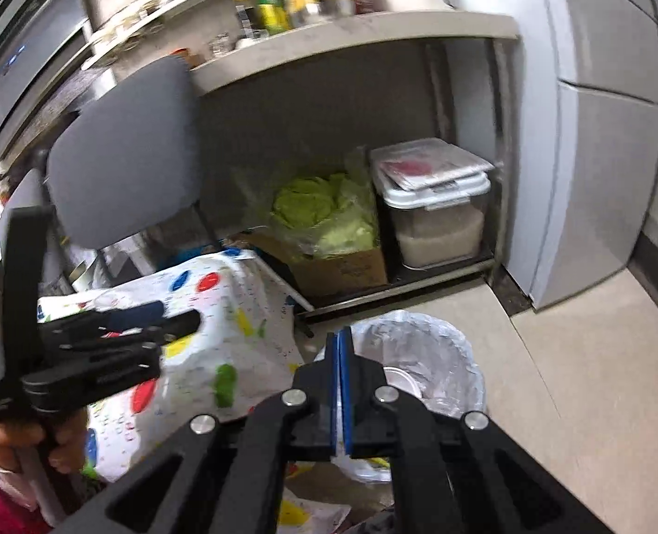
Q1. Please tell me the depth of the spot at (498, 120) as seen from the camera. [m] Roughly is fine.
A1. 0.49 m

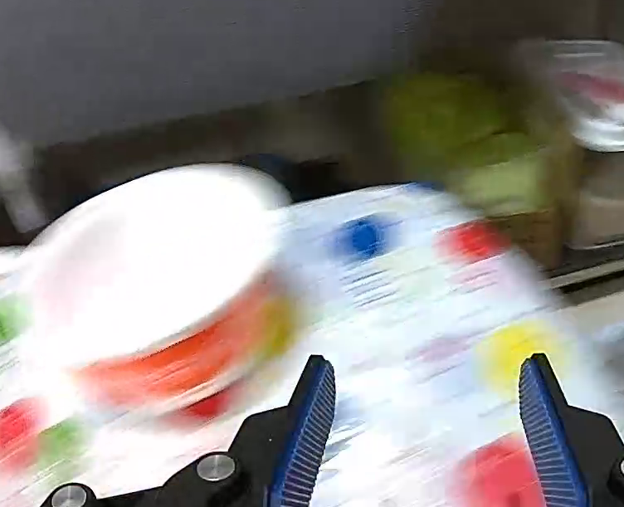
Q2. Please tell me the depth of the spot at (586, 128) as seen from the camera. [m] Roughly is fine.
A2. 0.63 m

